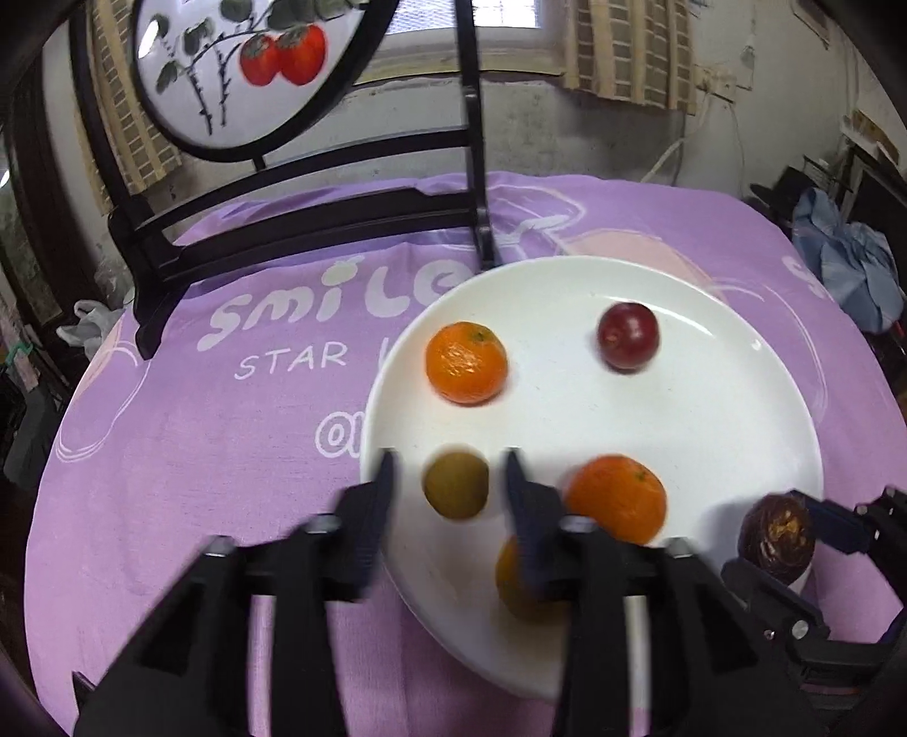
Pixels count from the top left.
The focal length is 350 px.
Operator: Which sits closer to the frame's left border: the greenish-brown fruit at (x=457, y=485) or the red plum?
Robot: The greenish-brown fruit
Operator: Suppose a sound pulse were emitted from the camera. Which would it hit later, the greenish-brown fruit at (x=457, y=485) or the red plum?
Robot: The red plum
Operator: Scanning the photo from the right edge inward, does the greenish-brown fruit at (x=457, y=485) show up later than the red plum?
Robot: Yes
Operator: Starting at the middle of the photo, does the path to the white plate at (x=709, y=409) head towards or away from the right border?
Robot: Towards
